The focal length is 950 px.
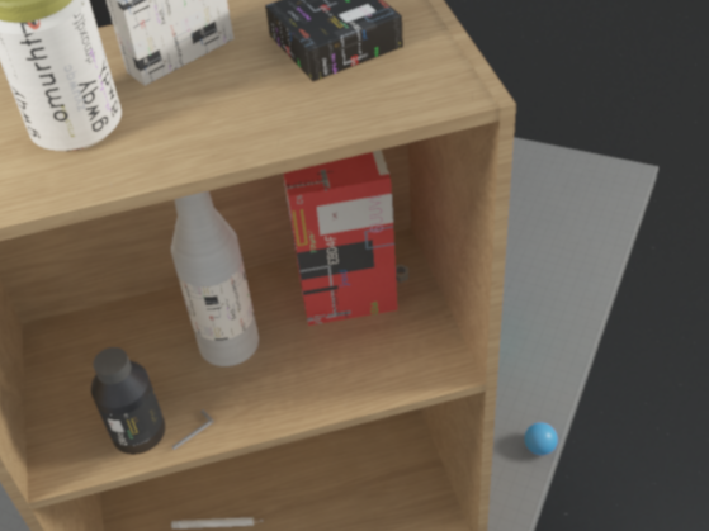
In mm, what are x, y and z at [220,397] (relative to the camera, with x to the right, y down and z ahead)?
(-127, 125, 891)

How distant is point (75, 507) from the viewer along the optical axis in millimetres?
1019

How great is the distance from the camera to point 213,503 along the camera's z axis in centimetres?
116.9

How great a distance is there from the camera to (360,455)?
1.21 m

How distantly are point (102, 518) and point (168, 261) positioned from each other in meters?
0.39

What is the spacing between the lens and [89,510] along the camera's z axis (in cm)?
109.3

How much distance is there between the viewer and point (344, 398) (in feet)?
2.89

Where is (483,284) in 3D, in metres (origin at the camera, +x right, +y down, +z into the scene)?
(0.108, 0.016, 0.806)

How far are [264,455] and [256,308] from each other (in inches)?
12.55

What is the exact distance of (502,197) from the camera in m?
0.72

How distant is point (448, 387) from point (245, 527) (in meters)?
0.40

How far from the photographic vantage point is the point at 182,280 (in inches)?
33.12

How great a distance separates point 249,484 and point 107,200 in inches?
25.64

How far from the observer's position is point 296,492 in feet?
3.85

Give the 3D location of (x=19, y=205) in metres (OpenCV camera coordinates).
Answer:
(-0.225, -0.040, 0.620)

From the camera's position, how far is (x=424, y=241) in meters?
0.98
